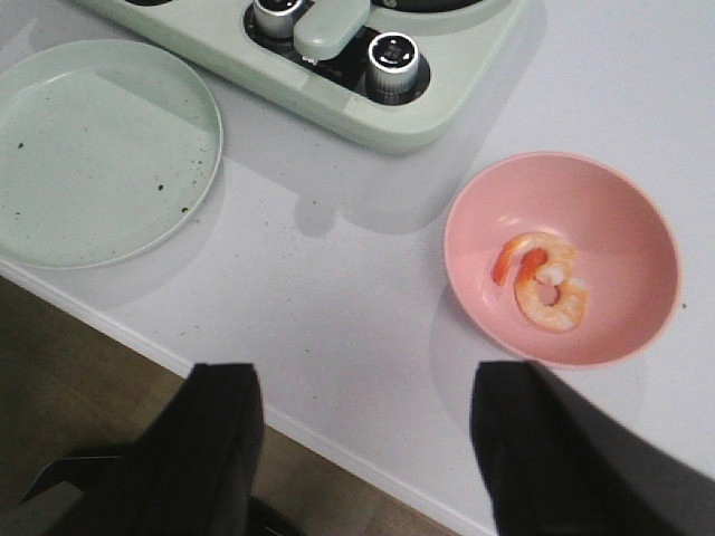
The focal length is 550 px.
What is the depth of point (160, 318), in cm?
35.4
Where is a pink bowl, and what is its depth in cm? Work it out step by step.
Position in the image: (566, 195)
Edges: (562, 153), (562, 364)
Size in pixels = 364 - 153 = 211 px
Actual size ≈ 12.8 cm
Depth = focal length * actual size / size in pixels = 550 * 12.8 / 211 = 33.4 cm
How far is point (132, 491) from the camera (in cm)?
7.8
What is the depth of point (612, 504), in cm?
7.2
